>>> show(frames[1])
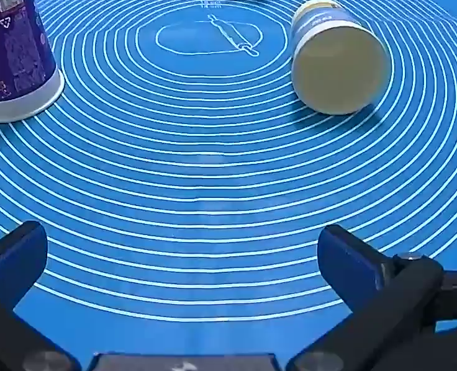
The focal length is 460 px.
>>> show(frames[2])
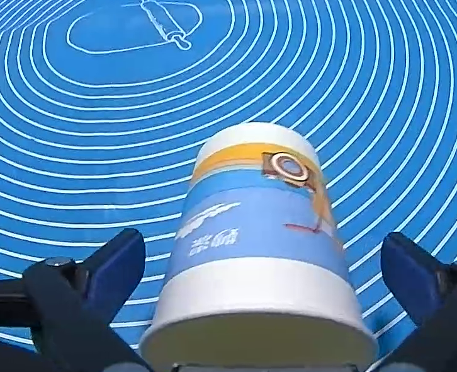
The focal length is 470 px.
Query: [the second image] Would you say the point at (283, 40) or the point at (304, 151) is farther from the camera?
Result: point at (283, 40)
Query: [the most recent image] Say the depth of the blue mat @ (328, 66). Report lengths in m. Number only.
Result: 0.267
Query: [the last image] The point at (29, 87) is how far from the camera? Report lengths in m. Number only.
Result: 0.273
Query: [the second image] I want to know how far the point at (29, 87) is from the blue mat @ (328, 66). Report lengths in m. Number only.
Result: 0.185
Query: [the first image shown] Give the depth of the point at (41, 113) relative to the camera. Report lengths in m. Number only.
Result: 0.323
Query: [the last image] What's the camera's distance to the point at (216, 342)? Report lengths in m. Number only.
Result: 0.108
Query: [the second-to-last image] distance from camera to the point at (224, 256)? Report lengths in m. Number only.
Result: 0.246
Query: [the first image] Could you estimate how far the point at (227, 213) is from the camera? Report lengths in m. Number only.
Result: 0.266
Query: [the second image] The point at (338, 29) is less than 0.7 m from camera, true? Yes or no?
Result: yes
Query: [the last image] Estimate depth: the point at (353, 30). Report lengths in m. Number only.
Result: 0.289
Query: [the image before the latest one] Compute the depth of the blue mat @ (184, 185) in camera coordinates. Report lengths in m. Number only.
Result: 0.279
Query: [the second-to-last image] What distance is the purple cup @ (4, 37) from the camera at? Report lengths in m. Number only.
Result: 0.275
